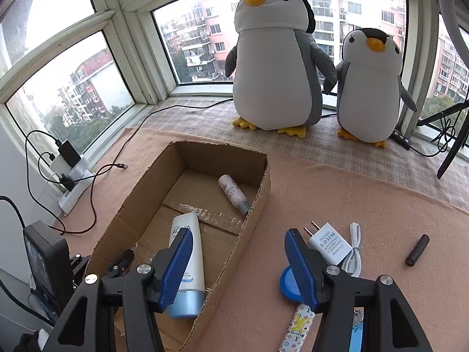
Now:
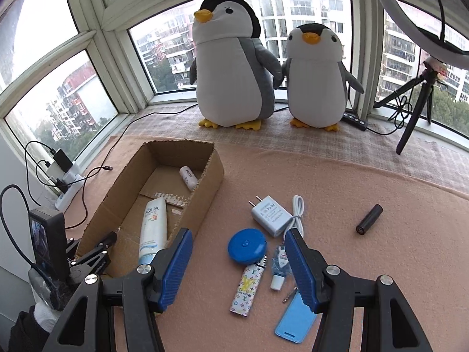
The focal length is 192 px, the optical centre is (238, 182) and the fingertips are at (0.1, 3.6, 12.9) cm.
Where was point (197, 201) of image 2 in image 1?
[249, 225]
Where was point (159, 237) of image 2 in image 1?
[194, 267]
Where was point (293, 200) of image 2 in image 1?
[351, 229]
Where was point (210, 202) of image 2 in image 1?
[255, 224]
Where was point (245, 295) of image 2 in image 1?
[298, 335]
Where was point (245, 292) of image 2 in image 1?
[297, 332]
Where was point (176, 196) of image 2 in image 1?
[212, 213]
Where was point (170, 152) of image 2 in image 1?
[204, 156]
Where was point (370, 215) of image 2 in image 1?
[419, 246]
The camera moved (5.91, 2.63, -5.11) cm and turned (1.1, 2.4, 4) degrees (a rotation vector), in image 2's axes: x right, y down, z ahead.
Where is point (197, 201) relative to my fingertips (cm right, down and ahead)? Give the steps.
Match in image 1: (249, 225)
Lens distortion: small
Without the rotation = (249, 225) rotated by (-1.1, -2.4, -4) degrees = (244, 228)
Disparity in x = 244 − 197 = 47 px
Pixels from centre = 244 − 238 = 6 px
Depth = (focal length × move right − pixels from centre × move ahead) ÷ disparity = (192 × 5.91 − 6 × (-5.11)) ÷ 47 = (1134.72 − (-30.66)) ÷ 47 = 1165.38 ÷ 47 = 24.8 cm
Right of the camera = (x − centre x) × depth ÷ focal length = (197 − 238) × 24.8 ÷ 192 = -5.3 cm
Down from the camera = (y − centre y) × depth ÷ focal length = (201 − 182) × 24.8 ÷ 192 = 2.5 cm
From the fingertips = (right, down, depth) − fingertips = (-5.3, 2.5, 24.8) − (0.1, 3.6, 12.9) = (-5.4, -1.1, 11.9) cm
If I closed now, would that point be between the fingertips? no
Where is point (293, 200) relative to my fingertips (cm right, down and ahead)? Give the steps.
Match in image 1: (351, 229)
Lens distortion: too large to triangulate
Depth ≈ 25.8 cm
Right of the camera ≈ 7.7 cm
Down from the camera ≈ 2.5 cm
From the fingertips = (right, down, depth) − fingertips = (7.7, 2.5, 25.8) − (0.1, 3.6, 12.9) = (7.6, -1.1, 12.9) cm
If I closed now, would that point be between the fingertips? no
